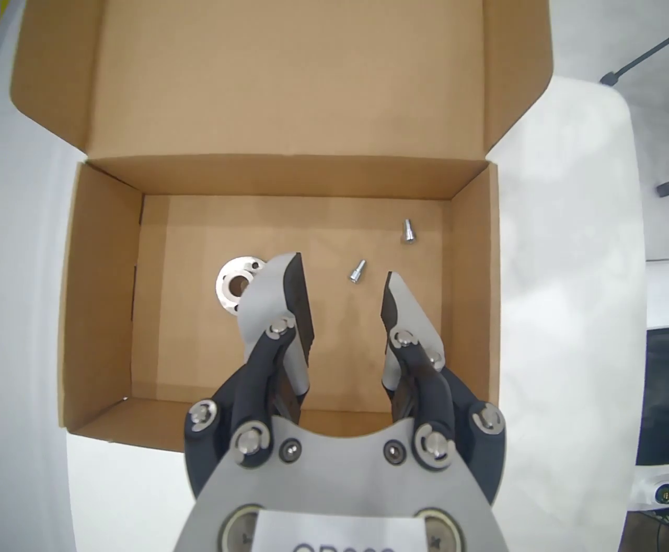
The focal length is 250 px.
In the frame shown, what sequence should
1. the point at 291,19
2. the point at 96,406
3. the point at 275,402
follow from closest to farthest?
the point at 275,402 → the point at 291,19 → the point at 96,406

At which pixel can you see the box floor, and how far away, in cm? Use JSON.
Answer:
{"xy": [292, 225], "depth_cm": 23.4}

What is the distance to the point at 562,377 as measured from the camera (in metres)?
0.22

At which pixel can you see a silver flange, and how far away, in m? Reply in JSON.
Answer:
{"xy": [233, 284], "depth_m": 0.224}

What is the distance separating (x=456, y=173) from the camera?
187 mm

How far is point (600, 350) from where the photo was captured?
216 mm

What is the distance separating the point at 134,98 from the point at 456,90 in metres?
0.23

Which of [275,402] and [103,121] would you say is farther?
[103,121]

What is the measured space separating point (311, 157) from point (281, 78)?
0.185ft

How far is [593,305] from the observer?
0.22 meters

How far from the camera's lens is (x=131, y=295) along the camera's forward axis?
0.757 feet

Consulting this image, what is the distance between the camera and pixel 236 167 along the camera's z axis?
0.625 ft

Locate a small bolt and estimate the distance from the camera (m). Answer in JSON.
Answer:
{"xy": [356, 271], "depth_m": 0.225}

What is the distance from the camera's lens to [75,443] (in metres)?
0.22

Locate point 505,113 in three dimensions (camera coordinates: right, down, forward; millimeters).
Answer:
(112, -104, 150)

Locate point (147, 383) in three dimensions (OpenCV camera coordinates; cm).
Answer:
(-17.4, 10.1, 23.2)

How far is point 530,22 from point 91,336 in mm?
366

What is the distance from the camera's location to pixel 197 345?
23.2cm

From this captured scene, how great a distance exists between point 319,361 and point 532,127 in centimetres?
29.7

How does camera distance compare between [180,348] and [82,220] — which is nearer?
[82,220]
